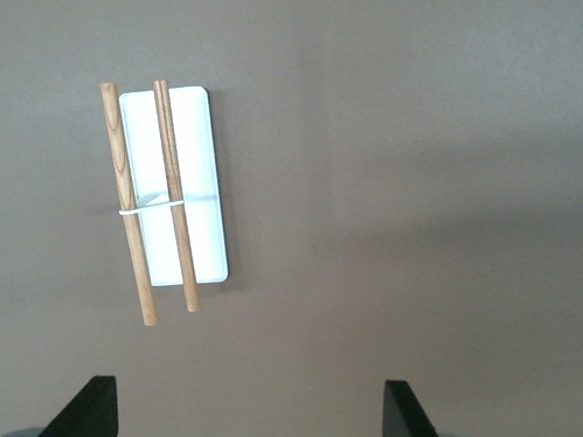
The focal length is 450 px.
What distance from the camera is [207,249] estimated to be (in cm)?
56.5

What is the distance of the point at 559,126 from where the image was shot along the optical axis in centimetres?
54.0

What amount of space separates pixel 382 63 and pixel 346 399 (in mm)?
435

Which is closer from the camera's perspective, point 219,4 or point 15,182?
point 219,4

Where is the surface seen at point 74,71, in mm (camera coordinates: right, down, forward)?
(-258, -174, 533)

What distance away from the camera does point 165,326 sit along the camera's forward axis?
23.51 inches

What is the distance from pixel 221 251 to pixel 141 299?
0.447 ft

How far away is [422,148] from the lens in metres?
0.55

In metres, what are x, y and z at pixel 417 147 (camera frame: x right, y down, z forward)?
(0.150, -0.084, 0.547)

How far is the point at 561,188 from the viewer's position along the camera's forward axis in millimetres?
554

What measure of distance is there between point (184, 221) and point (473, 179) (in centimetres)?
34.6

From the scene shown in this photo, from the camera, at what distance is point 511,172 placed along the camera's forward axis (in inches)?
21.69

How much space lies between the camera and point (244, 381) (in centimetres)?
61.1

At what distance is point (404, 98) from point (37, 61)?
43.5 cm

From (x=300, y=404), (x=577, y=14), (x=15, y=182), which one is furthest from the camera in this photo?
(x=300, y=404)

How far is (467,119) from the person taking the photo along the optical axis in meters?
0.54

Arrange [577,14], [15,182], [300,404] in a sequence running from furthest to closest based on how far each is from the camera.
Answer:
1. [300,404]
2. [15,182]
3. [577,14]

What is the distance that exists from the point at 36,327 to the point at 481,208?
60.4cm

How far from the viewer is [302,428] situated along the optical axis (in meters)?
0.62

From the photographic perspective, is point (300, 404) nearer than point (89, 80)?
No

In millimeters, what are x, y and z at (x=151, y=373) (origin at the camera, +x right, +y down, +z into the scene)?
(-194, 214, 611)

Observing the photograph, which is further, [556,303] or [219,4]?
[556,303]

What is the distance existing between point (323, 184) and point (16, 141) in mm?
381
